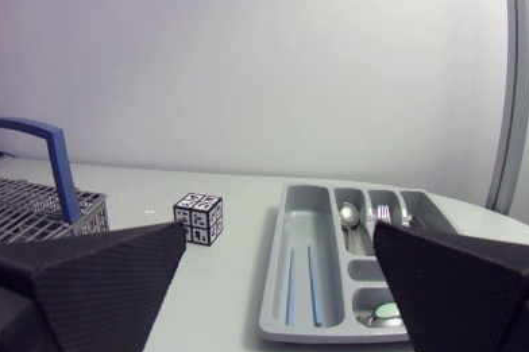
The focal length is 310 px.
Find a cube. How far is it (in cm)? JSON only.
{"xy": [197, 211], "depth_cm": 43.8}
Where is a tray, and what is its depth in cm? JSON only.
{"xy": [327, 287], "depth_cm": 35.5}
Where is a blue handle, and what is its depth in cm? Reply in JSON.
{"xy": [27, 126], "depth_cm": 20.8}
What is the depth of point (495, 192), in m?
0.615
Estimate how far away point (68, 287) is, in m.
0.045
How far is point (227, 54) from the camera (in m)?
0.749
